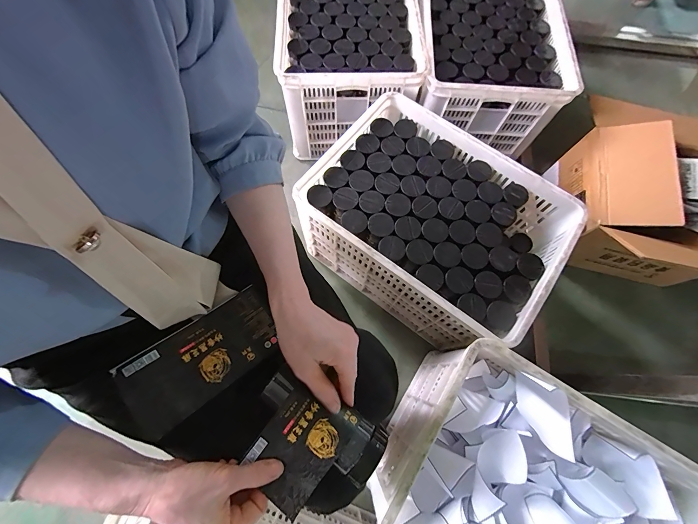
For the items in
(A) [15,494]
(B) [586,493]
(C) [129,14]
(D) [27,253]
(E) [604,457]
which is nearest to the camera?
(C) [129,14]

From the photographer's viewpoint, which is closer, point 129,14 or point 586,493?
point 129,14

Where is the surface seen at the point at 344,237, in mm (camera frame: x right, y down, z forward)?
(-11, -56, 726)

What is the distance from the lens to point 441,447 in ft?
2.035

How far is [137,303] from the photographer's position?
33.8cm

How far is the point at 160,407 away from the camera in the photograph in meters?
0.362

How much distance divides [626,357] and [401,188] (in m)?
0.843

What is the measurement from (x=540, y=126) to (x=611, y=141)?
18.8 centimetres

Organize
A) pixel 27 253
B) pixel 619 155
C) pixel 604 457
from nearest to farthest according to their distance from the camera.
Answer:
1. pixel 27 253
2. pixel 604 457
3. pixel 619 155

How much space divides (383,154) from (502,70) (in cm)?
47.0

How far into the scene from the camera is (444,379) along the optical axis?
71.7cm

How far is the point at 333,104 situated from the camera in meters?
0.945

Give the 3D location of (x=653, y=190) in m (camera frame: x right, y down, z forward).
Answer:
(0.767, -0.180, 0.798)

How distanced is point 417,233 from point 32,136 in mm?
665

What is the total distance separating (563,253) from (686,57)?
141.3 cm

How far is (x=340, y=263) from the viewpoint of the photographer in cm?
91.6

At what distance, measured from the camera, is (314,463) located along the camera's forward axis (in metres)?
0.357

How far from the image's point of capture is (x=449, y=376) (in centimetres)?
70.5

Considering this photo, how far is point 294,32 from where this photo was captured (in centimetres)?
100.2

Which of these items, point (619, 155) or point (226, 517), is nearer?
point (226, 517)

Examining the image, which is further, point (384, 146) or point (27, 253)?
point (384, 146)

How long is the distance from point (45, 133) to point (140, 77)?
0.221ft

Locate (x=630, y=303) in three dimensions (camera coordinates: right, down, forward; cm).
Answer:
(91.7, 13.5, 103.2)
